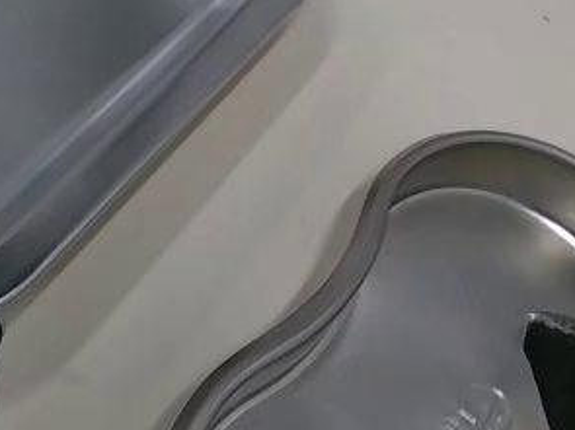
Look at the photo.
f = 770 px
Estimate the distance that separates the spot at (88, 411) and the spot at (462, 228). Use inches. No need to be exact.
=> approx. 5 in
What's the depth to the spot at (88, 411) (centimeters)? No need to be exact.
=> approx. 17 cm
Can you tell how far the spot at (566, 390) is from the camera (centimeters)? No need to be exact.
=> approx. 10 cm
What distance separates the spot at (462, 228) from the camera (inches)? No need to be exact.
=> approx. 9 in
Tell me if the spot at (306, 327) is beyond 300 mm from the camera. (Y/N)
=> N
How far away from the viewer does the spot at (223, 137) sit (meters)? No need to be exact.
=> approx. 0.23 m
